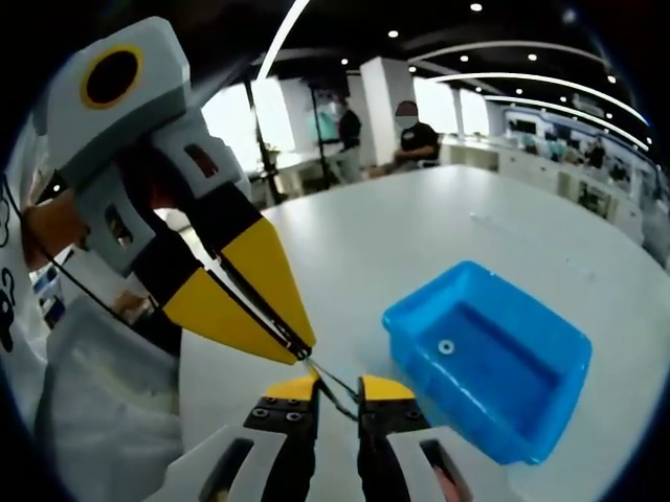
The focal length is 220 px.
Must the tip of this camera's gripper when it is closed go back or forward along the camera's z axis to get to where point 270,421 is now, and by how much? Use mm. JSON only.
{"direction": "back", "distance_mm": 65}

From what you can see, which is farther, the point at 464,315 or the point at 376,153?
the point at 376,153

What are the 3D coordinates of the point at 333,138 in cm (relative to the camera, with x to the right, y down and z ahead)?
(-3.7, -104.4, 157.7)

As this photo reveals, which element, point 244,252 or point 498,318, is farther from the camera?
point 498,318

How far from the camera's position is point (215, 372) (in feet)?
0.66

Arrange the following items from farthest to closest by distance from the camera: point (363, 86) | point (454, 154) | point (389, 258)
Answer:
point (363, 86) > point (454, 154) > point (389, 258)

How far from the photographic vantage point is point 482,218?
1.320ft

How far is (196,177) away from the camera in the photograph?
70mm

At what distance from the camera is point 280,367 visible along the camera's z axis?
0.20 m

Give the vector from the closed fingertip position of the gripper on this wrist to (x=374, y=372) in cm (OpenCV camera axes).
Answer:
(2.9, 3.3, 5.9)

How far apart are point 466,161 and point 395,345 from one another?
3.04m

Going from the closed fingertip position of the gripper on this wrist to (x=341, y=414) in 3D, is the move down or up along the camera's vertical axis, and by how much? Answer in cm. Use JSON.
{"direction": "down", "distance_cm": 5.8}

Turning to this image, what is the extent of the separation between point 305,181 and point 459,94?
12.309ft

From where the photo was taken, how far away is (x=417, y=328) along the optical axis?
7.88 inches

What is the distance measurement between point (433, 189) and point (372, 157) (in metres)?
3.26

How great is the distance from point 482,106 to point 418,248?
5191 millimetres

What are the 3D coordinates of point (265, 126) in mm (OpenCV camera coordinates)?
(-1158, -2272, 2896)

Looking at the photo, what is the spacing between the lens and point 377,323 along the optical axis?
232 mm

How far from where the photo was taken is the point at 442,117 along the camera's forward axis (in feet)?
10.51

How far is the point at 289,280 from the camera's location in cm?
7.5

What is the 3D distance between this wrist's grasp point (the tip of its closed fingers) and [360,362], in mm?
77

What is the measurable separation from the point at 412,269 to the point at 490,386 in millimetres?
190

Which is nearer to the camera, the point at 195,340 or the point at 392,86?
the point at 195,340

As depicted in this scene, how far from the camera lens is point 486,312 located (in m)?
0.19

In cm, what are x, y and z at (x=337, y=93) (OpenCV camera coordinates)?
(-0.3, -135.7, 134.1)

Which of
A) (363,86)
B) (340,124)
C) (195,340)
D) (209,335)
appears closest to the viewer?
(209,335)

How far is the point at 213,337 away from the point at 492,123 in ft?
17.79
